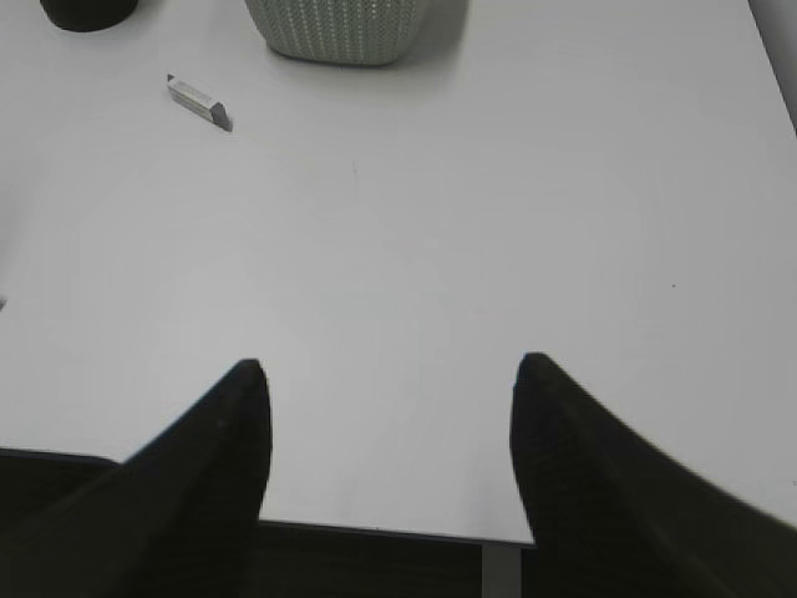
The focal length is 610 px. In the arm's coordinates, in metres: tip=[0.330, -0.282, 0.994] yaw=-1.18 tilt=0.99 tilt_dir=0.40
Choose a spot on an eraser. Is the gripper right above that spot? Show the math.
Eraser: at (198, 102)
Spot straight below the gripper: (398, 565)
Error right in the picture ≈ -0.138 m
Error up in the picture ≈ 0.300 m
Picture right, in the arm's axes = (cos(yaw), sin(yaw)) = (cos(-1.18), sin(-1.18)) = (0.381, -0.925)
Picture up, in the arm's axes = (-sin(yaw), cos(yaw)) = (0.925, 0.381)
Move = error right × picture right + error up × picture up = -0.138 × (0.381, -0.925) + 0.300 × (0.925, 0.381) = (0.225, 0.242) m
New position = tip + move = (0.330, -0.282) + (0.225, 0.242) = (0.555, -0.040) m
Length of the move = √(0.225² + 0.242²) = 0.330 m
Lined up (within 0.02 m)? 0.330 ≥ 0.02, so no
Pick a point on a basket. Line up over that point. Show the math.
Basket: at (340, 28)
Spot straight below the gripper: (398, 565)
Error right in the picture ≈ -0.036 m
Error up in the picture ≈ 0.346 m
Picture right, in the arm's axes = (cos(yaw), sin(yaw)) = (cos(-1.18), sin(-1.18)) = (0.381, -0.925)
Picture up, in the arm's axes = (-sin(yaw), cos(yaw)) = (0.925, 0.381)
Move = error right × picture right + error up × picture up = -0.036 × (0.381, -0.925) + 0.346 × (0.925, 0.381) = (0.306, 0.165) m
New position = tip + move = (0.330, -0.282) + (0.306, 0.165) = (0.636, -0.117) m
Length of the move = √(0.306² + 0.165²) = 0.348 m
Lined up already (within 0.02 m)? 0.348 ≥ 0.02, so no
